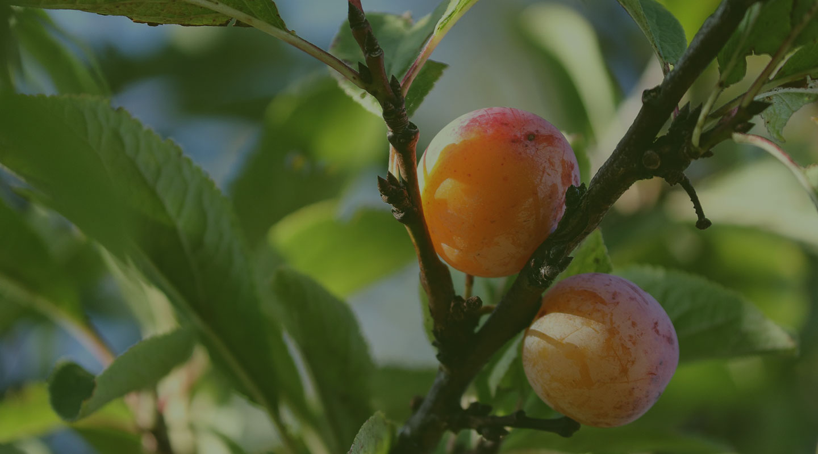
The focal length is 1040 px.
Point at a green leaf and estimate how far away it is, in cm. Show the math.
Position in the image: (709, 315)
Edge pixels: (617, 271), (793, 351)
Apparent size = √((793 − 617)² + (351 − 271)²) = 193 px
True size ≈ 4.3 cm
Distance from the camera = focal length × true size ÷ apparent size = 1040 × 4.3 ÷ 193 = 23.2 cm
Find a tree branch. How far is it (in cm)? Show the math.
Position in the image: (513, 420)
Edge pixels: (453, 420), (578, 426)
Apparent size = √((578 − 453)² + (426 − 420)²) = 125 px
True size ≈ 2.3 cm
Distance from the camera = focal length × true size ÷ apparent size = 1040 × 2.3 ÷ 125 = 19.1 cm
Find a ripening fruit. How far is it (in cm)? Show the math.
Position in the image: (495, 189)
Edge pixels: (459, 269), (528, 112)
Apparent size = √((528 − 459)² + (269 − 112)²) = 171 px
True size ≈ 2.9 cm
Distance from the camera = focal length × true size ÷ apparent size = 1040 × 2.9 ÷ 171 = 17.6 cm
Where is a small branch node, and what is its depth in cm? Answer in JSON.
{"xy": [397, 197], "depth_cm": 16.9}
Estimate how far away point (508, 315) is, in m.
0.183
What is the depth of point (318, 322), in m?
0.226
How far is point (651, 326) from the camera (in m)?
0.180
